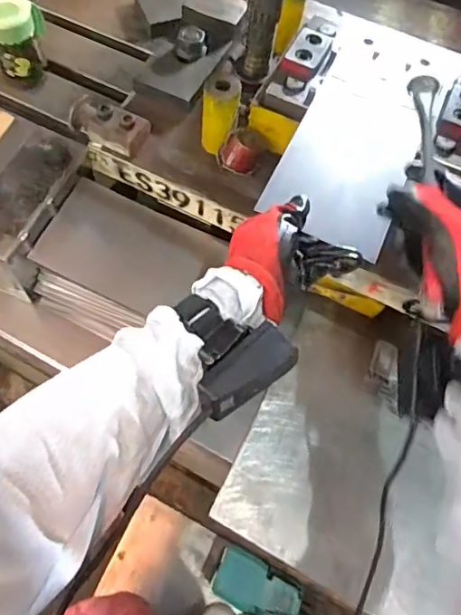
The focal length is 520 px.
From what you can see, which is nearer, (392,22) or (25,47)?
(25,47)

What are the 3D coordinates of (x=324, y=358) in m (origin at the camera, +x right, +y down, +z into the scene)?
(0.117, 0.056, 0.670)

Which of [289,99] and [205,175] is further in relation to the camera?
[205,175]

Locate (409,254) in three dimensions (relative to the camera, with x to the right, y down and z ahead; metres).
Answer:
(0.142, -0.044, 0.412)

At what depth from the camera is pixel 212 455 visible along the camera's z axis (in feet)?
2.05

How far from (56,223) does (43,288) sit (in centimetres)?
8.6

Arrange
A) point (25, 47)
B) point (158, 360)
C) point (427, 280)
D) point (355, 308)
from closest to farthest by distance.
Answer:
point (158, 360)
point (427, 280)
point (355, 308)
point (25, 47)

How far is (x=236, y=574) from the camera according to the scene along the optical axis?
49.26 inches

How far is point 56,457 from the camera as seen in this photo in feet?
1.04

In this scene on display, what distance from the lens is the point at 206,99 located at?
1.744 feet

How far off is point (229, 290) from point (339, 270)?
0.12m

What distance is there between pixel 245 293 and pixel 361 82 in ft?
1.04

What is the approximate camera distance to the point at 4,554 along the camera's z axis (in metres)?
0.28

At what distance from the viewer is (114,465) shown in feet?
1.11

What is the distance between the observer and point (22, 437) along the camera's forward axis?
1.030 feet

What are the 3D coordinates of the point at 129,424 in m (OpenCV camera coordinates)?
(-0.062, 0.068, 0.339)

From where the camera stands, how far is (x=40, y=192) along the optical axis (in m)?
0.56

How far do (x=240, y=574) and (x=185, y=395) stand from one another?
102.7 centimetres

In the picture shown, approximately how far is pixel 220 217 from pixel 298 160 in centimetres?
13.5

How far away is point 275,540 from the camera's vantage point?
1.914ft

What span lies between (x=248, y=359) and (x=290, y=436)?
11.55 inches

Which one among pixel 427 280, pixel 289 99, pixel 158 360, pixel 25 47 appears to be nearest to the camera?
pixel 158 360

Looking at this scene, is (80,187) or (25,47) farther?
(25,47)
